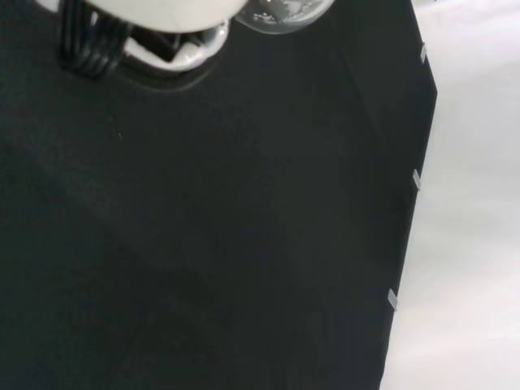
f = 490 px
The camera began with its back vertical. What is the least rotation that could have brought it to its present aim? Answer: about 34°
